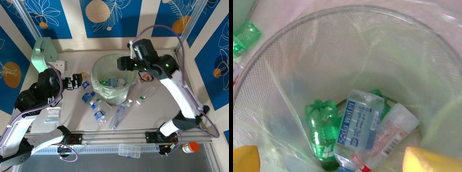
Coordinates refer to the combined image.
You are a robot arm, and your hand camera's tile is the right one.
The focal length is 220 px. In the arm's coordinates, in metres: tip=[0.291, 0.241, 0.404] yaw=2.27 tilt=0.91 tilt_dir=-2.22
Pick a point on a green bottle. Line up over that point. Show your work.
Green bottle: pixel (325, 129)
Going straight down, the gripper lands at: (384, 171)
Offset right in the image ≈ -0.093 m
Offset up in the image ≈ 0.070 m
Image right, in the arm's axes = (cos(yaw), sin(yaw)) = (cos(2.27), sin(2.27)) = (-0.644, 0.765)
Image up, in the arm's axes = (-sin(yaw), cos(yaw)) = (-0.765, -0.644)
Move = offset right × image right + offset up × image up = -0.093 × (-0.644, 0.765) + 0.070 × (-0.765, -0.644) = (0.006, -0.116) m
New position = tip + move = (0.291, 0.241) + (0.006, -0.116) = (0.297, 0.125) m
Length of the move = √(0.006² + (-0.116)²) = 0.116 m
Lined up before moving (within 0.02 m)? 0.116 ≥ 0.02, so no
